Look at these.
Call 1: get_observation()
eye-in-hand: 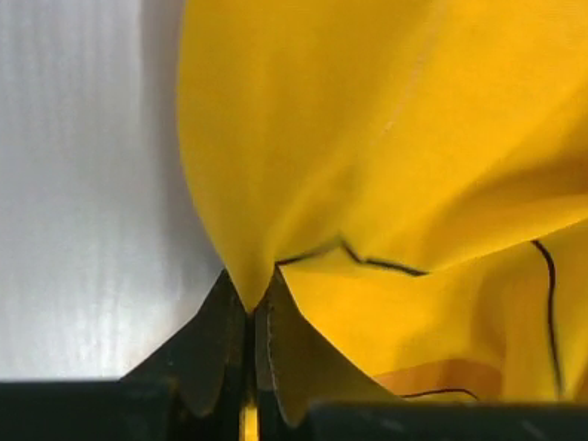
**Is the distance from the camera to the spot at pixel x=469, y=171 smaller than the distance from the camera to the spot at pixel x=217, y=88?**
Nope.

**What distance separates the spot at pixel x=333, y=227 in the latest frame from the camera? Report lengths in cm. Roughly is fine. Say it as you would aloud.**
Fourteen centimetres.

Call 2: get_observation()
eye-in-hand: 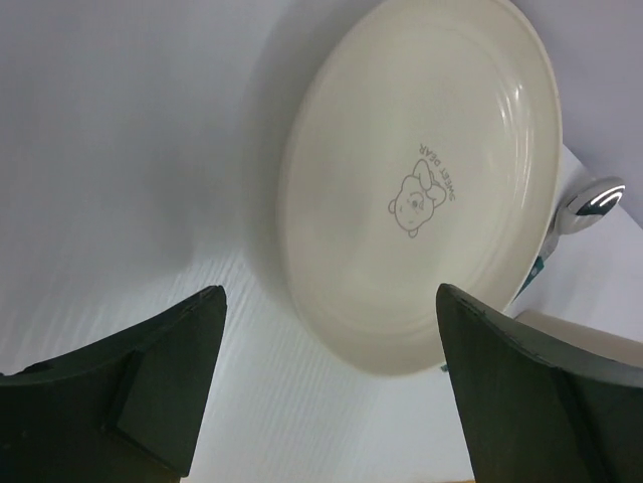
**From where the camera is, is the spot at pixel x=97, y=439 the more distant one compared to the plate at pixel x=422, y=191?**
Nope.

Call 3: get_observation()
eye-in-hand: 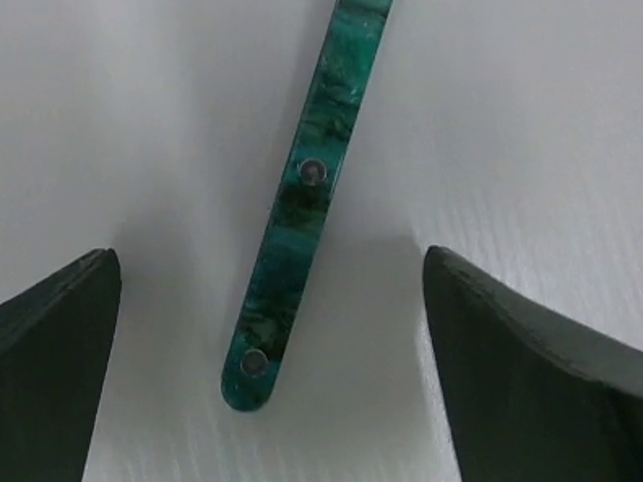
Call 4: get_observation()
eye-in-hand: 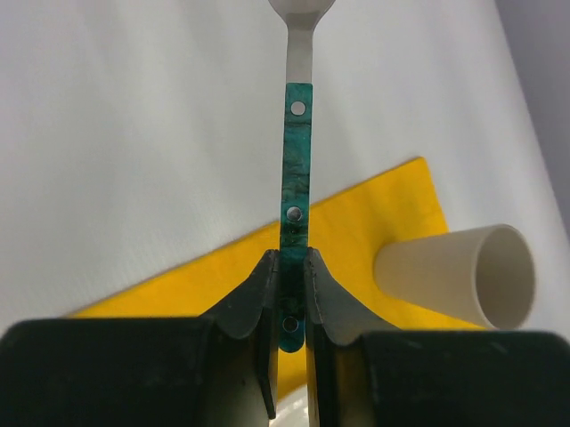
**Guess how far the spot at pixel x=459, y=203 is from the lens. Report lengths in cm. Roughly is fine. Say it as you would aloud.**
Forty-five centimetres.

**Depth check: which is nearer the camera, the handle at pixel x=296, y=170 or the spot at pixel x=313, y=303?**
The spot at pixel x=313, y=303.

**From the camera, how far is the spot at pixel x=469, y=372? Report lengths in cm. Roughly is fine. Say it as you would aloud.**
Three centimetres.

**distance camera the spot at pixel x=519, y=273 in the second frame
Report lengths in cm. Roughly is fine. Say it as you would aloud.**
Twenty-eight centimetres.

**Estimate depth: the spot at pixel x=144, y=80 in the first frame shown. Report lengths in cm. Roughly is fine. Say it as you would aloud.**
Eleven centimetres.

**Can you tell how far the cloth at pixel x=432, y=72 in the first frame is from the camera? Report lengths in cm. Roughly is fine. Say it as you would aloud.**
Thirteen centimetres.

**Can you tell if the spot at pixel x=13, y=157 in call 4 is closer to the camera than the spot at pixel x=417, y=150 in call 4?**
Yep.

